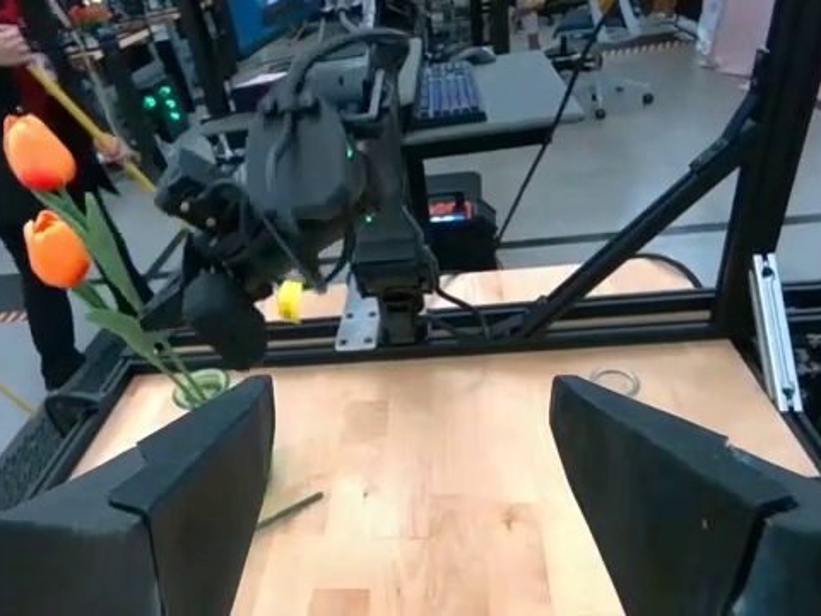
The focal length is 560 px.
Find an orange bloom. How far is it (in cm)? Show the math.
Location: (38, 154)
Opposite edges: (13, 174), (53, 134)
Span in the image = sqrt((53 - 13)^2 + (174 - 134)^2) = 57 px
Actual span ≈ 3.4 cm
Depth = focal length * actual span / span in the image = 560 * 3.4 / 57 = 33.4 cm
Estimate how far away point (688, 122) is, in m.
3.28
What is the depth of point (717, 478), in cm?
6.5
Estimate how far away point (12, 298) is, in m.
2.92
